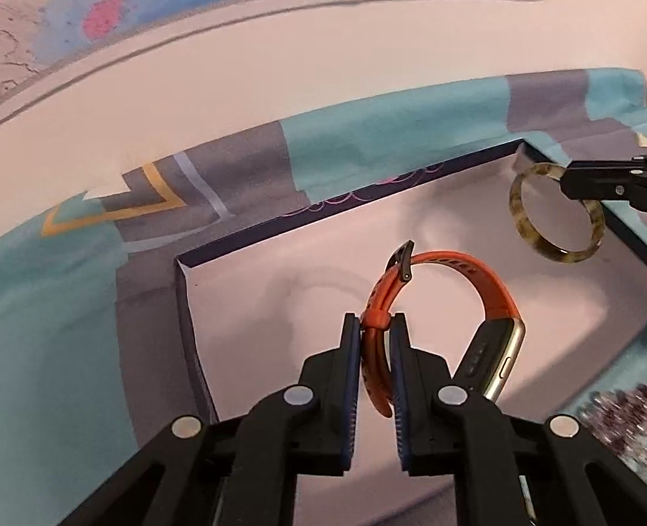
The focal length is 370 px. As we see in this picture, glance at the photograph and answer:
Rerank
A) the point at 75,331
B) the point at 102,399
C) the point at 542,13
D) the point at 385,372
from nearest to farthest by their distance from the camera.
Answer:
the point at 385,372 → the point at 102,399 → the point at 75,331 → the point at 542,13

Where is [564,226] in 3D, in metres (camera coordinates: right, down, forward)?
(0.142, -0.020, 0.182)

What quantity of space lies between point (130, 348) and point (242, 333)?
8.4 centimetres

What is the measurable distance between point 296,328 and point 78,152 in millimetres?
232

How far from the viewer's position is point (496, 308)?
0.128 m

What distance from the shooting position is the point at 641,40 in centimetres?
34.6

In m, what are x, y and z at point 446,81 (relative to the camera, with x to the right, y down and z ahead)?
(0.121, -0.184, 0.322)

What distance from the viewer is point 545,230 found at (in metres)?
0.179

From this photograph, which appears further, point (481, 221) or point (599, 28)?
point (599, 28)

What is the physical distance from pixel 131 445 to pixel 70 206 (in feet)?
0.664

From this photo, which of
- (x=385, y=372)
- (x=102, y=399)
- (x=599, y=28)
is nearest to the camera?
(x=385, y=372)

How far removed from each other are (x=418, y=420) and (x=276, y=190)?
0.277 metres

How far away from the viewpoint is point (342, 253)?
9.81 inches

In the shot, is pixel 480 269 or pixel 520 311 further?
pixel 520 311

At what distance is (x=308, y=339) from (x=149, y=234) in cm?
18.7

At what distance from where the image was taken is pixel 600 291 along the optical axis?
0.661 ft

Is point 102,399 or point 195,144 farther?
point 195,144

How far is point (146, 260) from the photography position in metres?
0.267

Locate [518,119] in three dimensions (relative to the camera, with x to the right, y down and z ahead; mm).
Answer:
(223, -165, 356)

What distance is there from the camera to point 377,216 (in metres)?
0.261

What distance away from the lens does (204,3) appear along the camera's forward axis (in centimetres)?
20.6

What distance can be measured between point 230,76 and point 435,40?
0.630 feet

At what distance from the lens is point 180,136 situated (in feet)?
0.908
